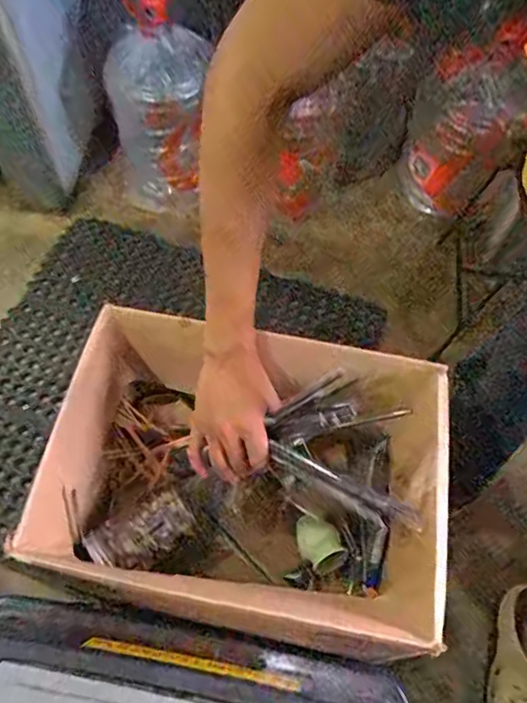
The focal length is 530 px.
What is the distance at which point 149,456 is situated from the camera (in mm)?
727

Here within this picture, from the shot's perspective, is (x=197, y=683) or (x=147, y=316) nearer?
(x=197, y=683)

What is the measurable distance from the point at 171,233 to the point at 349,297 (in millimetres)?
555

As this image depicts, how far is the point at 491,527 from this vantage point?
3.892 feet

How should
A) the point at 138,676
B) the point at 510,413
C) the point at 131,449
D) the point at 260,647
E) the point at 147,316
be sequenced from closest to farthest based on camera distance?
the point at 138,676 → the point at 260,647 → the point at 147,316 → the point at 131,449 → the point at 510,413

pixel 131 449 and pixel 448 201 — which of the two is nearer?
pixel 131 449

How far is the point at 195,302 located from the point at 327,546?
977 mm

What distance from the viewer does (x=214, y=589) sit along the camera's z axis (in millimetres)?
549

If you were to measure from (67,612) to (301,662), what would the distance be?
0.841 feet

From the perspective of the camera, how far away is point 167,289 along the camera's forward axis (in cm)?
151.4

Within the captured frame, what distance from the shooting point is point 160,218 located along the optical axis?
1.601 m

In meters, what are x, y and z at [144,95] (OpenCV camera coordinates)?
(-0.280, -0.596, 1.278)

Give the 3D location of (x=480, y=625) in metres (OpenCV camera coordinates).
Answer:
(0.447, 0.568, 1.080)

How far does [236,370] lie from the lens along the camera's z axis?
588 mm

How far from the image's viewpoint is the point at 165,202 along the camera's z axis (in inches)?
63.52

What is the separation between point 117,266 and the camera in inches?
59.42

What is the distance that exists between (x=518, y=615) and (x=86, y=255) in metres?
1.377

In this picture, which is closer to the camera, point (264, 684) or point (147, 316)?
point (264, 684)

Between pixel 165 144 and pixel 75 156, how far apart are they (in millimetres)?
328

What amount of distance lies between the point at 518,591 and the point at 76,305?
125.4cm

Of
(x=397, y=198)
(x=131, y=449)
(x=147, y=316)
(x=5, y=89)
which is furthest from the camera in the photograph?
(x=397, y=198)

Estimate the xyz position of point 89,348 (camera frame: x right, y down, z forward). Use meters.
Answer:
(-0.195, -0.003, 0.584)

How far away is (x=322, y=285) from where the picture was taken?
4.811 feet
